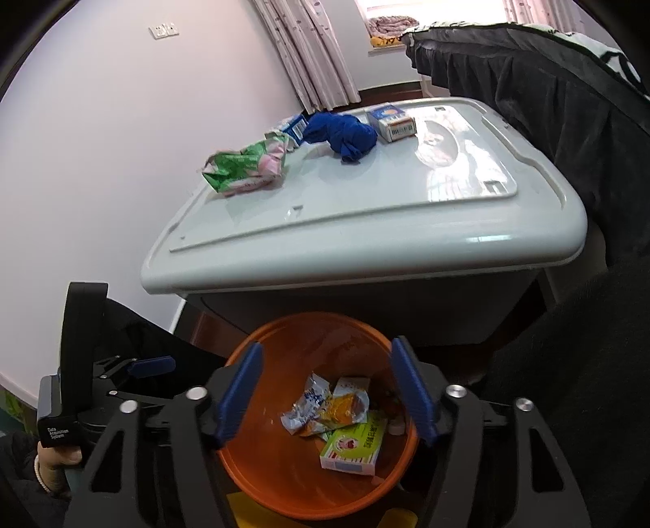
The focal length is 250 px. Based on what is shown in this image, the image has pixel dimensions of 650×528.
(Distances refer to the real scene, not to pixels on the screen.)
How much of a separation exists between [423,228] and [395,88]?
7.270ft

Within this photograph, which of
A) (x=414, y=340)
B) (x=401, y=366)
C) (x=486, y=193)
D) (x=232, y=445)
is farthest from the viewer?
(x=414, y=340)

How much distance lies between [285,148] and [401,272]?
28.2 centimetres

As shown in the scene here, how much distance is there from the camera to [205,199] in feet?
1.454

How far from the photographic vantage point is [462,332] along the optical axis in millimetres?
378

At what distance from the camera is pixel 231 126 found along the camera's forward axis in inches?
38.19

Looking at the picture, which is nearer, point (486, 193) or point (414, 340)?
point (486, 193)

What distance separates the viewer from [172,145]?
66.6cm

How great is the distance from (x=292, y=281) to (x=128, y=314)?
214 mm

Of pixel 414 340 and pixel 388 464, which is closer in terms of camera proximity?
pixel 388 464

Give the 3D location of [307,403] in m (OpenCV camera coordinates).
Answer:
(-0.035, 0.204, 0.386)

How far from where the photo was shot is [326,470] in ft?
1.060

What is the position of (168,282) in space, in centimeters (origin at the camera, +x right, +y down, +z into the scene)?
(-22.9, 0.1, 30.7)

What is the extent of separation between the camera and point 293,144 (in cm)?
42.4

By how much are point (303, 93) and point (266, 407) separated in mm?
2193

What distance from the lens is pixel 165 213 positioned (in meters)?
0.673

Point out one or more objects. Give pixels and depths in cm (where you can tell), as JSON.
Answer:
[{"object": "green box", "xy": [355, 444], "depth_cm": 33.0}, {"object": "white wall", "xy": [101, 142]}, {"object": "small carton", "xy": [392, 121], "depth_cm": 31.1}, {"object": "box lid", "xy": [365, 202], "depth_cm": 25.3}, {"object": "orange bin", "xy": [284, 337], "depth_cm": 32.3}, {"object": "blue cloth", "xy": [345, 134], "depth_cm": 31.3}]

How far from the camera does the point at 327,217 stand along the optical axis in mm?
255
